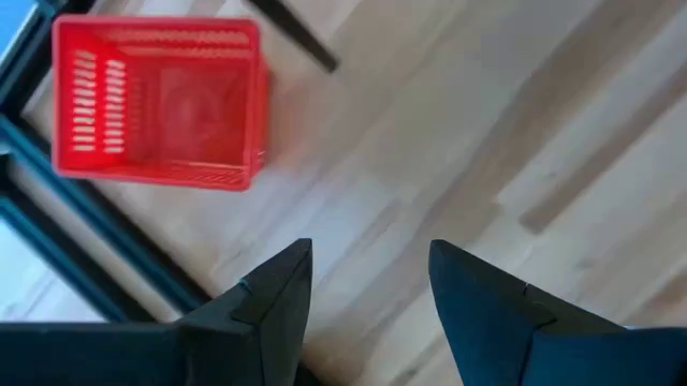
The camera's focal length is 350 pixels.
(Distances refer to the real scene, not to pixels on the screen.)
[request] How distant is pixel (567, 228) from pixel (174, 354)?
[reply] 29.2 centimeters.
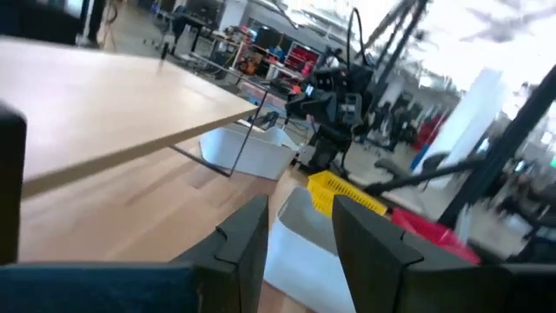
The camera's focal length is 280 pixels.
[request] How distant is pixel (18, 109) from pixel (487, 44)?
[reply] 466.3 centimeters.
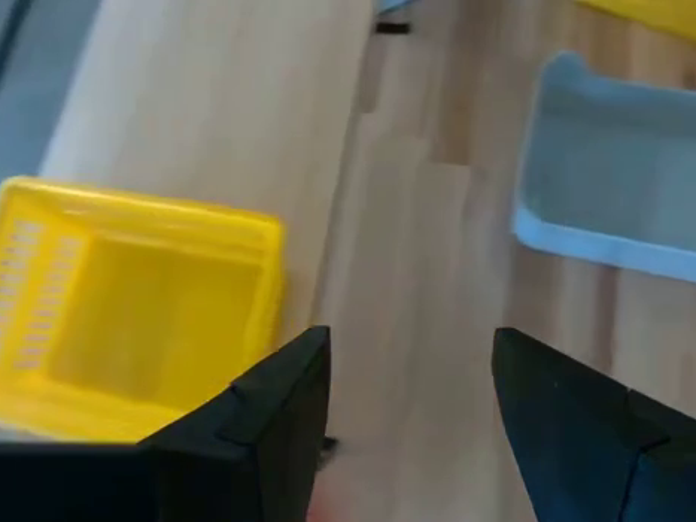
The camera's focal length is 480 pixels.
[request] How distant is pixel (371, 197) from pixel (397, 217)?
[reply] 3.0 centimeters.
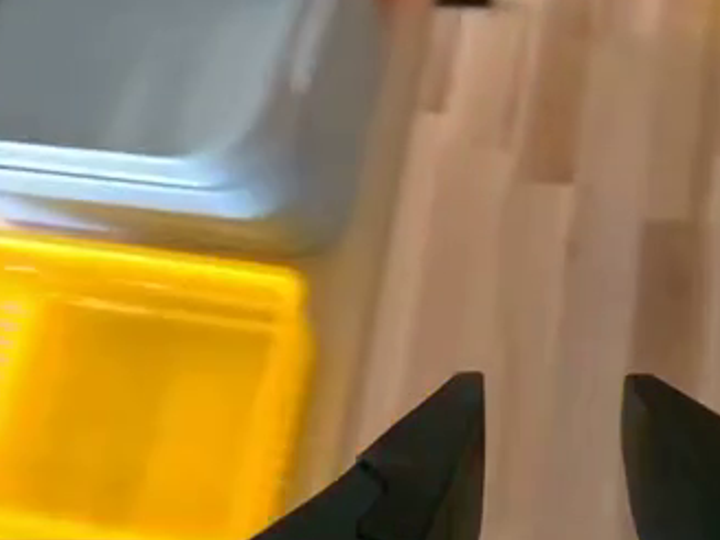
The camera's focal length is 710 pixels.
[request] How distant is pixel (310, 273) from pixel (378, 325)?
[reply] 14.9 centimeters.
